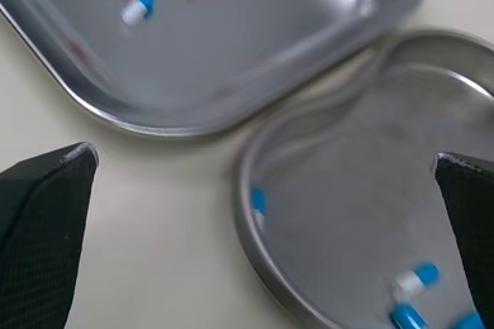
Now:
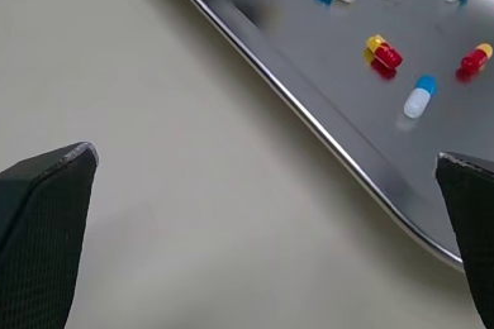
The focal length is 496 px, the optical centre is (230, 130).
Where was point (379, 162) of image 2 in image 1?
[68, 52]
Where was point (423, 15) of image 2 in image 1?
out of view
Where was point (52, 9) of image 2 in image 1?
out of view
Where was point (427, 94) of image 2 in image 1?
[142, 5]
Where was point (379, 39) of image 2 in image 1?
out of view
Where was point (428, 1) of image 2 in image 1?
out of view
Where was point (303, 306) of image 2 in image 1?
[8, 158]
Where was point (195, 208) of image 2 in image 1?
out of view
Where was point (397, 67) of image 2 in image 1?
out of view
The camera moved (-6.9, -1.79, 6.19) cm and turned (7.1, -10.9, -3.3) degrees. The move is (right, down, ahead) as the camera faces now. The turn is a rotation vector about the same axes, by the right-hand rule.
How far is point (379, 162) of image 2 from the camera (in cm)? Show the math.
In image 1: (68, 52)
Lens distortion: small
With the camera's turn undone = (68, 52) rotated by (-7.1, 10.9, 3.3) degrees = (172, 110)
Disparity in x = 172 − 379 = -207 px
Pixels from centre = 172 − 230 = -58 px
Depth = (focal length × move right − pixels from centre × move ahead) / disparity = (496 × (-6.9) − (-58) × 6.19) / (-207) = (-3422.4 − (-359.02)) / (-207) = -3063.38 / (-207) = 14.8 cm
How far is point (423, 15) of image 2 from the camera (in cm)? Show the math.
In image 1: out of view, so can't triangulate
Depth ≈ 23.9 cm
